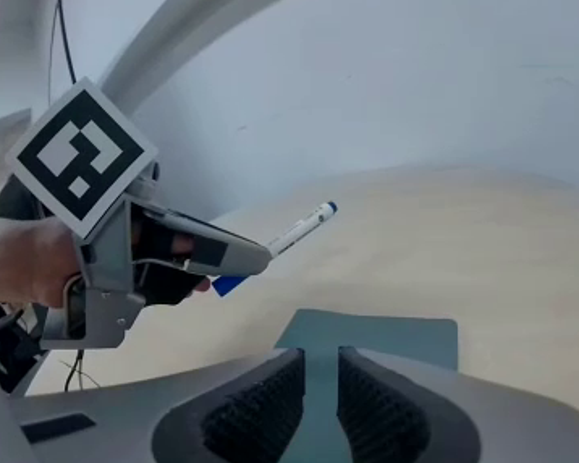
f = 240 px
(1) Find the depth of the notebook at (388, 337).
Solution: 191 mm.
(2) What's farther from the viewpoint: the point at (259, 0) or the point at (481, 29)?
Solution: The point at (259, 0).
(3) If you measured from the camera, would the point at (419, 84) or the point at (146, 345) be closer?
Solution: The point at (146, 345).
(4) Where along the depth axis is the point at (400, 115), counting from the camera?
Solution: 621 mm.
(5) So how far away from us is the point at (295, 240) in this picture?
Solution: 238 mm.
(6) depth from camera for the point at (367, 428)
Solution: 79 mm.
